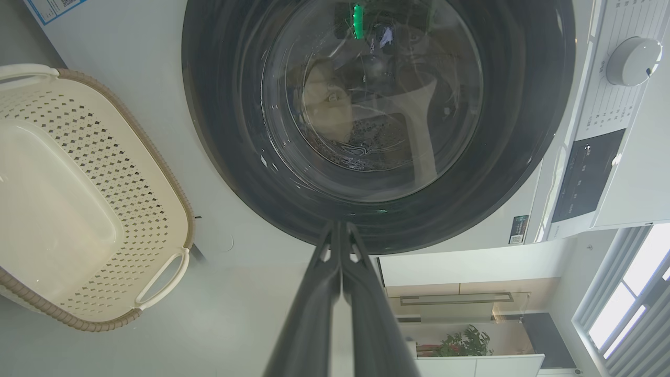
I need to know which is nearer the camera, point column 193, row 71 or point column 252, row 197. Point column 193, row 71.
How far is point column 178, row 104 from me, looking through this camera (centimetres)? Approx. 35.4 cm.
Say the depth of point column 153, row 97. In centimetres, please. Approx. 35.1 cm.
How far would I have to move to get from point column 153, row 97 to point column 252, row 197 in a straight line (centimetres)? Approx. 19.6 cm.
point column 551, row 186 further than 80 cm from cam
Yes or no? No.
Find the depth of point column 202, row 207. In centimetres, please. Approx. 46.1 cm.
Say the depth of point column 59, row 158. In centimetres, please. Approx. 33.9 cm.
